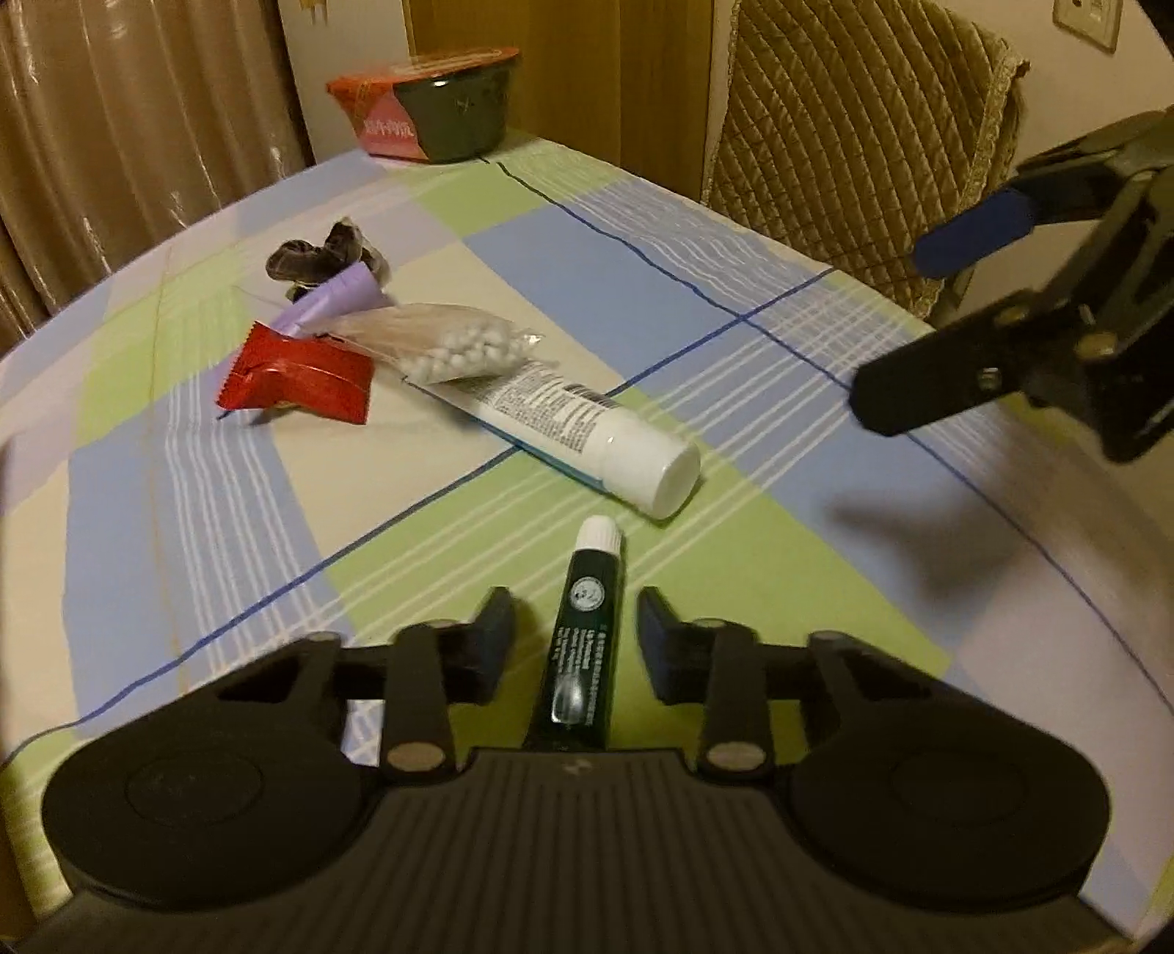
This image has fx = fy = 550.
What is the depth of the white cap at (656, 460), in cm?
17.9
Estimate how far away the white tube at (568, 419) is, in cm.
19.6
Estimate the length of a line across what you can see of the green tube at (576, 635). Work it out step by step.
Physical size ≈ 1.9 cm
Endpoints: (554, 629), (617, 646)
Size in pixels = √((617 - 554)² + (646 - 629)²) = 65 px
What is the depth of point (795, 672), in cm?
8.8
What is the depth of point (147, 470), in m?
0.218
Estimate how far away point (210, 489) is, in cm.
20.9
